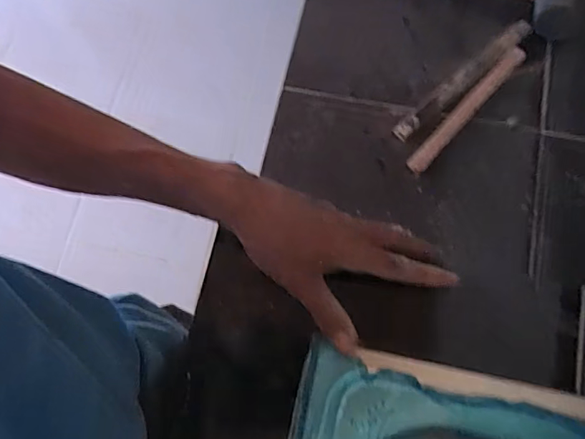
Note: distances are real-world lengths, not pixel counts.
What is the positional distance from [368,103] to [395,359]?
31.4 cm

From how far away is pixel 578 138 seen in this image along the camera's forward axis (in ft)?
1.783

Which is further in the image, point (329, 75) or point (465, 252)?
point (329, 75)

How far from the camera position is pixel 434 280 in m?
0.375

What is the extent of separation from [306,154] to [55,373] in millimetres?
359

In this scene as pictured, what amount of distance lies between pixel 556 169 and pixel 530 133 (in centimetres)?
4.9

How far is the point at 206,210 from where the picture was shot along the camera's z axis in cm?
35.2

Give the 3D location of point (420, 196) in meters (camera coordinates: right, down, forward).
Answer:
(0.139, -0.026, 0.531)

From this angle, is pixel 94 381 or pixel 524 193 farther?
pixel 524 193

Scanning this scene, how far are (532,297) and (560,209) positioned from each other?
106 mm

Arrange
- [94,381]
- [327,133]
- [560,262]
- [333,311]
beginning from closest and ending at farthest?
[94,381] < [333,311] < [560,262] < [327,133]

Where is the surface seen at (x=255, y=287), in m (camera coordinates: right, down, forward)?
(-0.030, 0.055, 0.389)

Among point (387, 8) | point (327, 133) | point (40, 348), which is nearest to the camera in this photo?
point (40, 348)

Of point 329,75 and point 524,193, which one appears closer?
point 524,193

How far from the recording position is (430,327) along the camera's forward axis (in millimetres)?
482

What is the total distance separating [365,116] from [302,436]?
358 mm

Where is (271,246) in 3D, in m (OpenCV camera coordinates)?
(-0.015, 0.019, 0.357)

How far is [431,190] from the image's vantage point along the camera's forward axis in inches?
20.88

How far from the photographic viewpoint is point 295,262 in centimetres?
36.1

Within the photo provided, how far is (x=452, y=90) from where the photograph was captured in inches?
22.08

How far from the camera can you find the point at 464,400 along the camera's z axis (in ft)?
1.202

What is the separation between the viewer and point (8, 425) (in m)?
0.225

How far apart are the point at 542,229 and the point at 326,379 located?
11.71 inches
